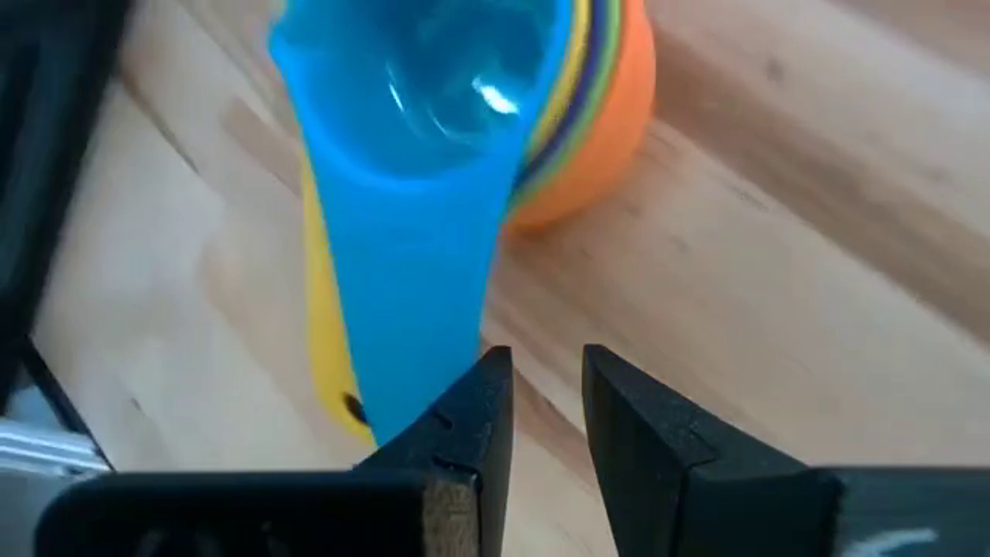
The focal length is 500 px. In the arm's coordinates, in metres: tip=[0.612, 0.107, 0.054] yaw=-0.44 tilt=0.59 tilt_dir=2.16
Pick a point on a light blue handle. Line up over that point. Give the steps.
Light blue handle: pixel (410, 311)
Where the gripper would land: (618, 332)
Error right in the picture: about -0.027 m
Error up in the picture: about 0.012 m
Picture right, in the arm's axes = (cos(yaw), sin(yaw)) = (cos(-0.44), sin(-0.44)) = (0.905, -0.426)
Picture up, in the arm's axes = (-sin(yaw), cos(yaw)) = (0.426, 0.905)
Move = error right * picture right + error up * picture up = -0.027 * (0.905, -0.426) + 0.012 * (0.426, 0.905) = (-0.019, 0.022) m
Goal = tip + move = (0.612, 0.107) + (-0.019, 0.022) = (0.593, 0.129) m
Distance to move = sqrt((-0.019)^2 + 0.022^2) = 0.029 m
Lined up to begin with (within 0.02 m)? 0.029 >= 0.02, so no
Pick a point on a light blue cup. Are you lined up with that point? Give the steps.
Light blue cup: pixel (450, 78)
Where the gripper would land: (618, 332)
Error right in the picture: about -0.037 m
Error up in the picture: about 0.071 m
Picture right, in the arm's axes = (cos(yaw), sin(yaw)) = (cos(-0.44), sin(-0.44)) = (0.905, -0.426)
Picture up, in the arm's axes = (-sin(yaw), cos(yaw)) = (0.426, 0.905)
Move = error right * picture right + error up * picture up = -0.037 * (0.905, -0.426) + 0.071 * (0.426, 0.905) = (-0.003, 0.080) m
Goal = tip + move = (0.612, 0.107) + (-0.003, 0.080) = (0.609, 0.187) m
Distance to move = sqrt((-0.003)^2 + 0.080^2) = 0.080 m
Lined up (within 0.02 m)? 0.080 >= 0.02, so no
